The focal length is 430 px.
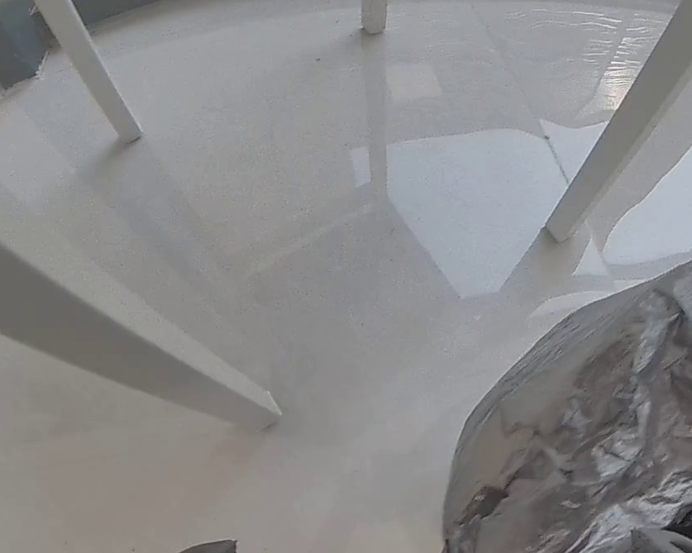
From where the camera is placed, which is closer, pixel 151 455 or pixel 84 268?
pixel 84 268

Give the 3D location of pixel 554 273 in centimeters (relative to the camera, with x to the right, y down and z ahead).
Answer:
(20.0, -0.7, 38.4)

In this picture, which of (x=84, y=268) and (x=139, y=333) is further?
(x=139, y=333)

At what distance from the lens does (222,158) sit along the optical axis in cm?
46.0

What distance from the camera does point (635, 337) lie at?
11.4 centimetres

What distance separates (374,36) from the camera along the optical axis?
533mm

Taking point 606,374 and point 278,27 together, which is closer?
point 606,374

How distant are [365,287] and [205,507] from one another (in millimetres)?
235

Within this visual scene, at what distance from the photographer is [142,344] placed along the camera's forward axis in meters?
0.148

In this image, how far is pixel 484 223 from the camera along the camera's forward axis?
1.342 ft

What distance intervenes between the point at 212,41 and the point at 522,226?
46.9 cm

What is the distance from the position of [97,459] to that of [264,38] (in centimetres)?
52.4

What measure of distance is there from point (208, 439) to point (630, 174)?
0.524 metres

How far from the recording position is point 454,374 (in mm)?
350

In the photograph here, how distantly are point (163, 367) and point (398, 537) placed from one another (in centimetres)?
24.1

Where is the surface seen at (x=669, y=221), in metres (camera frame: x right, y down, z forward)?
(0.361, -0.073, 0.402)

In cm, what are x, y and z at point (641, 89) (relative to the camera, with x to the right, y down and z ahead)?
(19.0, -13.2, 23.4)

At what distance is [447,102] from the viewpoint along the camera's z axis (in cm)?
47.9

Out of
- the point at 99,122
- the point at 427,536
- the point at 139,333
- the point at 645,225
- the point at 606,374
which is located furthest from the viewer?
the point at 99,122

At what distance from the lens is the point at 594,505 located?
0.322 feet

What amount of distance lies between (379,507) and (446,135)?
1.248ft

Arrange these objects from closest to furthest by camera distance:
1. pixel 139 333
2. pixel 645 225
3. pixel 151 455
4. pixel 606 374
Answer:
pixel 606 374 → pixel 139 333 → pixel 151 455 → pixel 645 225

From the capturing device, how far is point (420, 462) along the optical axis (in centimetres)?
32.2
